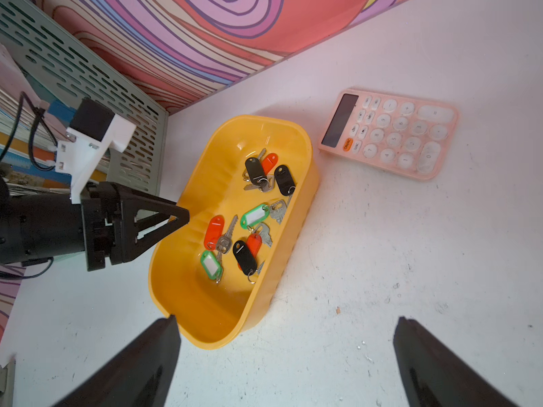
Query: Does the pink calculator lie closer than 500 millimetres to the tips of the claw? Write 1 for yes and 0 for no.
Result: 1
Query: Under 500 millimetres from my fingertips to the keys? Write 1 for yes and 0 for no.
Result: 1
